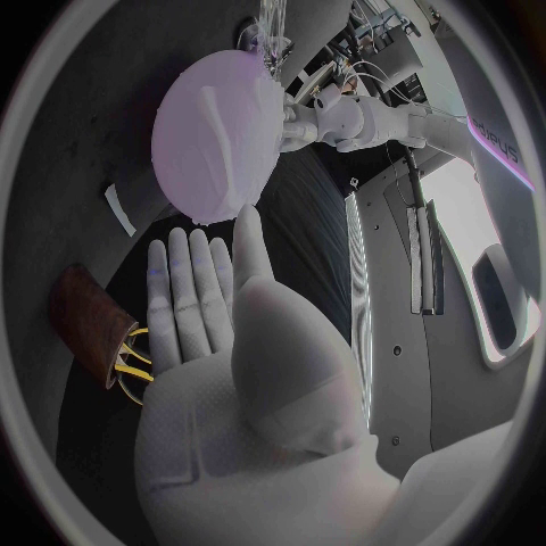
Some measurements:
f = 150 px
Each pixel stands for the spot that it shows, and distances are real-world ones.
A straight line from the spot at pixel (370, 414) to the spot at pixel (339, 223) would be 1.86 meters long.
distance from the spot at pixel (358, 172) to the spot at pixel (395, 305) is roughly 2.26 meters
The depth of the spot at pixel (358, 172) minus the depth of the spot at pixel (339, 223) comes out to 0.41 meters.
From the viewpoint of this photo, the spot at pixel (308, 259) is 1.25 meters away.
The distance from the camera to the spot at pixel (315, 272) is 1.26 meters.
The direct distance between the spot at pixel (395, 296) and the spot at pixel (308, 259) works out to 0.92 meters.
